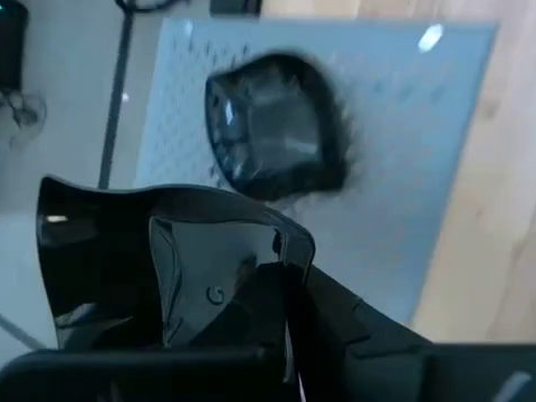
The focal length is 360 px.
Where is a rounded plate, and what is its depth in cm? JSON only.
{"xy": [271, 123], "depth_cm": 21.1}
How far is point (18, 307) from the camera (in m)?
2.118
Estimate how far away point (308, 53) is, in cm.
22.9
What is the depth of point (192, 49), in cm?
27.1
